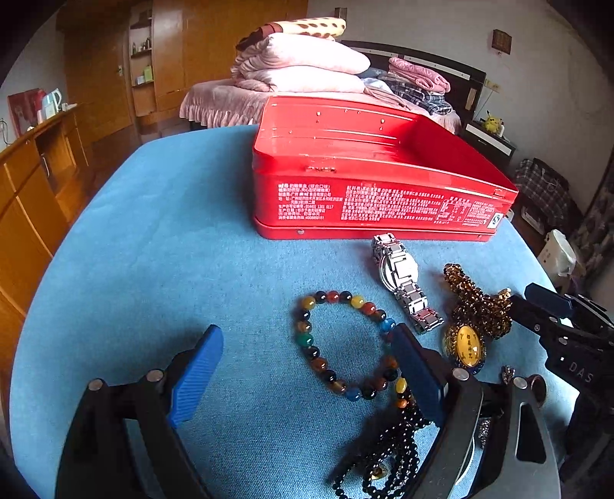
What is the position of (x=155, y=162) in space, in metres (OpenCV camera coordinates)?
(-0.214, -0.140, 0.262)

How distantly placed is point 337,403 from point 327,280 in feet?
0.255

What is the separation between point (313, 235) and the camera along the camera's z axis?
17.4 cm

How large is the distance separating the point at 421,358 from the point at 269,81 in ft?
3.786

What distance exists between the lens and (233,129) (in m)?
0.341

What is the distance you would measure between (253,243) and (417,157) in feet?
0.988

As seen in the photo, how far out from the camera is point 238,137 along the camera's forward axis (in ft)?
1.029

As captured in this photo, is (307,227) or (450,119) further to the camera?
(450,119)

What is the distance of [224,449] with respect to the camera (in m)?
0.081

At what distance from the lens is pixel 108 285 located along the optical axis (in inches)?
5.23

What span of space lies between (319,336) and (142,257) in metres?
0.146

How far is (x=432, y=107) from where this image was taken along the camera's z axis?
120.7cm

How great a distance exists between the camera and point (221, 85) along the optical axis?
1.127 meters

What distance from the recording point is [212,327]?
10.4 cm

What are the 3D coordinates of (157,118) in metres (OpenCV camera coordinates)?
(-1.961, -1.874, 2.206)

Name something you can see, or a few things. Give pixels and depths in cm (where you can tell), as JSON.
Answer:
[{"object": "blue table", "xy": [153, 249], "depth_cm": 16.0}, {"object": "yellow oval pendant", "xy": [468, 341], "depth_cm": 11.9}, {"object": "multicoloured bead bracelet", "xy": [345, 346]}, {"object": "silver watch", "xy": [403, 280], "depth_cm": 14.5}, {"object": "bed", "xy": [307, 85], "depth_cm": 88.8}, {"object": "wooden sideboard", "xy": [35, 184]}]

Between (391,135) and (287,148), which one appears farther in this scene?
(391,135)

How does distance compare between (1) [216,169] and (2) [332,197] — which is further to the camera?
(1) [216,169]
